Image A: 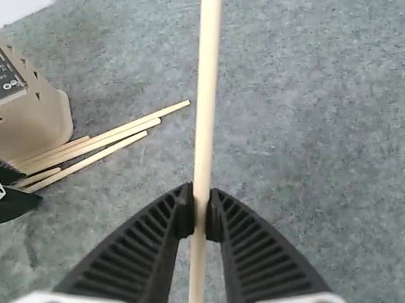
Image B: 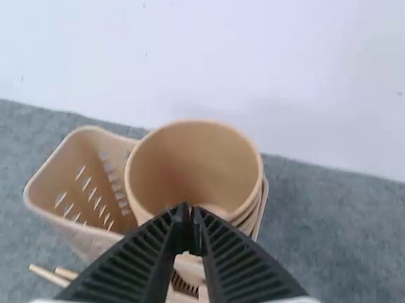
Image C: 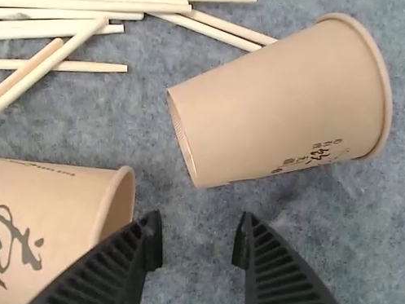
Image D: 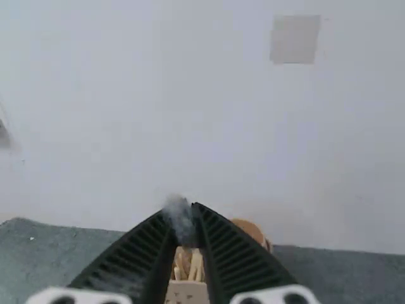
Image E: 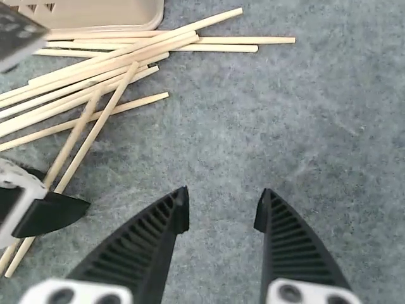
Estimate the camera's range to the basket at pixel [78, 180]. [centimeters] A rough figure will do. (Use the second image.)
Seen from the camera, the basket at pixel [78, 180] lies at a depth of 25 cm.
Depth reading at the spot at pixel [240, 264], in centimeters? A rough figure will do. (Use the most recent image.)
Measured from the camera, the spot at pixel [240, 264] is 20 cm away.
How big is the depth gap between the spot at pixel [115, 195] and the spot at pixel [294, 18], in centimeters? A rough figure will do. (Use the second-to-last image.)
Relative to the spot at pixel [294, 18], the spot at pixel [115, 195] is further back by 22 cm.
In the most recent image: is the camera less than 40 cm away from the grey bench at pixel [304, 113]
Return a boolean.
True
